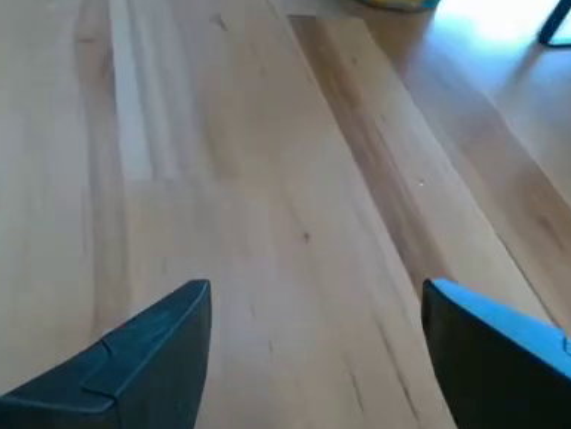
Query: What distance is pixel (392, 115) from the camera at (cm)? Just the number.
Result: 21.5
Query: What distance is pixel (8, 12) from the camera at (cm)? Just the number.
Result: 20.6
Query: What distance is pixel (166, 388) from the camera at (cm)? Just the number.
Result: 7.6
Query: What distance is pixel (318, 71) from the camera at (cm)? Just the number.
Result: 22.4
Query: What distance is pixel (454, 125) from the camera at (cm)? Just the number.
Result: 22.0
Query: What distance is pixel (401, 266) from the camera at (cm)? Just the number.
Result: 16.1
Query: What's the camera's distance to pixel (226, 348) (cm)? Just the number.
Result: 13.0
